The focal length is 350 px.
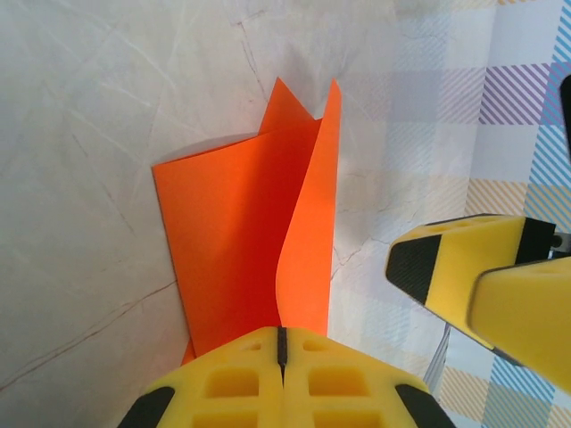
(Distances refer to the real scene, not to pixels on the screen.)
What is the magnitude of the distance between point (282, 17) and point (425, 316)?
37.2cm

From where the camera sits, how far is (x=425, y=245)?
138 mm

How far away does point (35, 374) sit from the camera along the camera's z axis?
0.203 ft

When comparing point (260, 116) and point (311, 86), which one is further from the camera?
point (311, 86)

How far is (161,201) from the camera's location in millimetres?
78

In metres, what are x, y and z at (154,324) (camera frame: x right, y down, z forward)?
(-0.030, 0.026, 0.082)

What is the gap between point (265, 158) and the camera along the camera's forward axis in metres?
0.105

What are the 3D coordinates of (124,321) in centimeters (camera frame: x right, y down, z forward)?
(-3.4, 2.3, 7.5)

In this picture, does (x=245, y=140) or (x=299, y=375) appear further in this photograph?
(x=245, y=140)

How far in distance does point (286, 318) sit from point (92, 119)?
0.292ft

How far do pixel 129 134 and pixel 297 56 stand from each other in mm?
66

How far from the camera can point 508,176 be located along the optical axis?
56.1cm

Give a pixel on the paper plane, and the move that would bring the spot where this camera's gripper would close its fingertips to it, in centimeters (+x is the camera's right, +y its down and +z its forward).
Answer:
(242, 242), offset (-1.2, -2.7, 0.9)

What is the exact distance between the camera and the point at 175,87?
7.7 centimetres

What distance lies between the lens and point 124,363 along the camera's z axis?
77 millimetres

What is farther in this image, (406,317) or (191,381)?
(406,317)

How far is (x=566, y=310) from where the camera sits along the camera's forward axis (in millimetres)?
73
